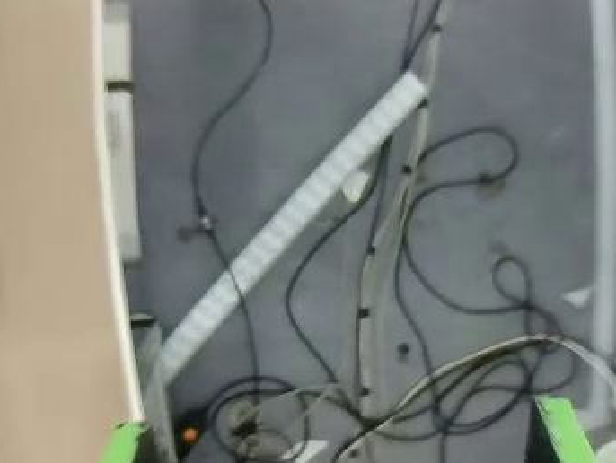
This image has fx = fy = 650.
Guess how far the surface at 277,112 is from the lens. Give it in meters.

1.310

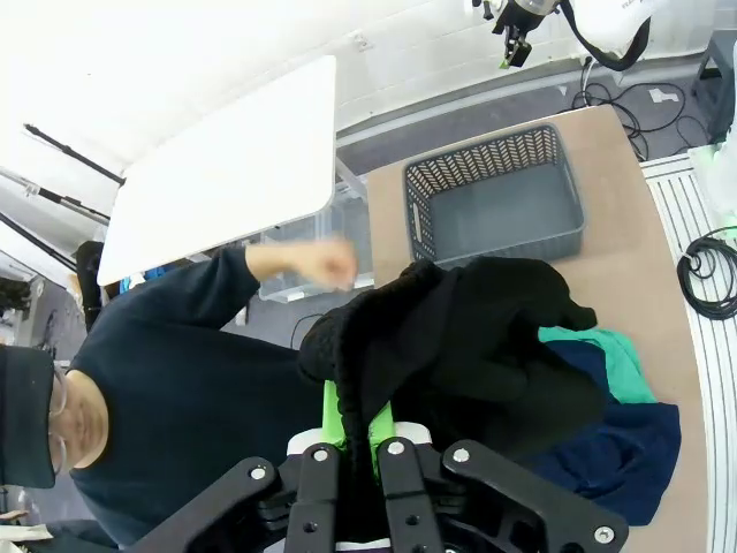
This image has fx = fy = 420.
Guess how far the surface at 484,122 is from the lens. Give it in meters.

1.903

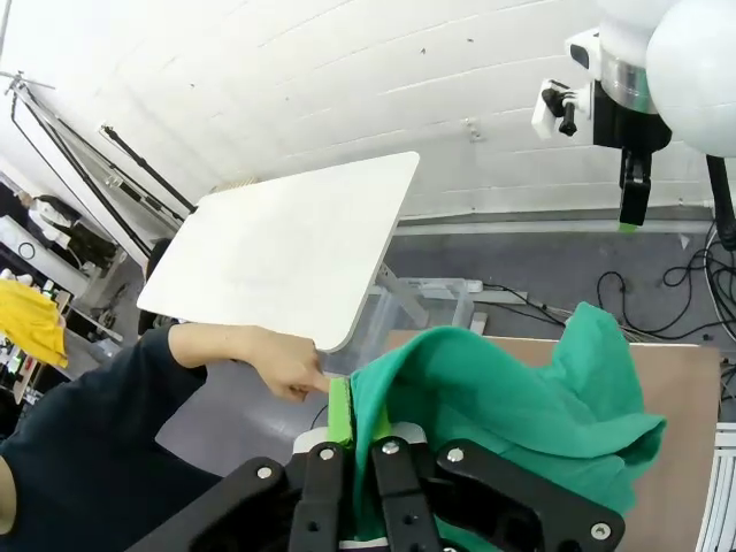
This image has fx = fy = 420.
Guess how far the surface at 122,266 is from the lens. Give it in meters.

4.667

